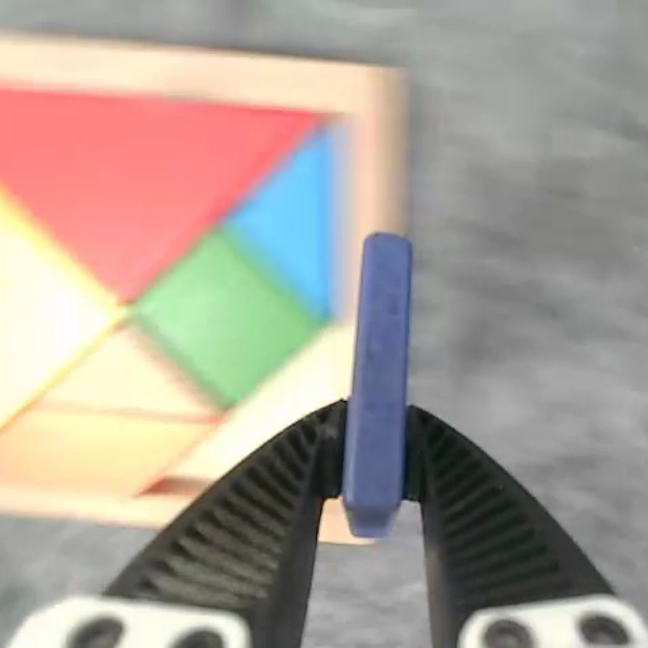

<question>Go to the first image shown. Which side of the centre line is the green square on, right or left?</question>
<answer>Left.</answer>
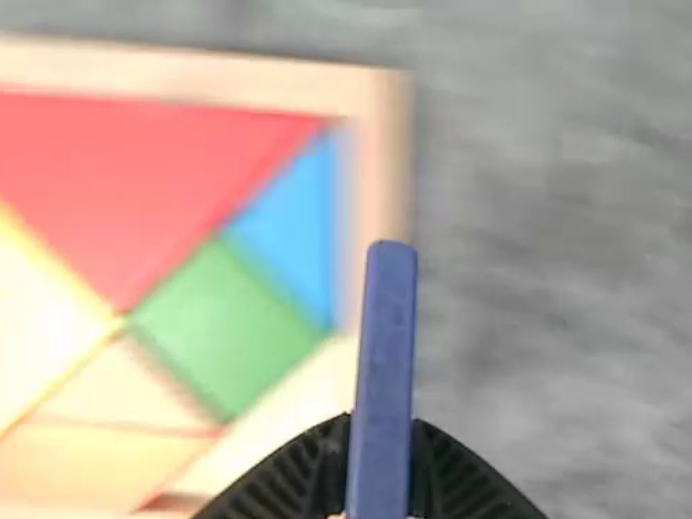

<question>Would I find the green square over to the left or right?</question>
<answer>Left.</answer>
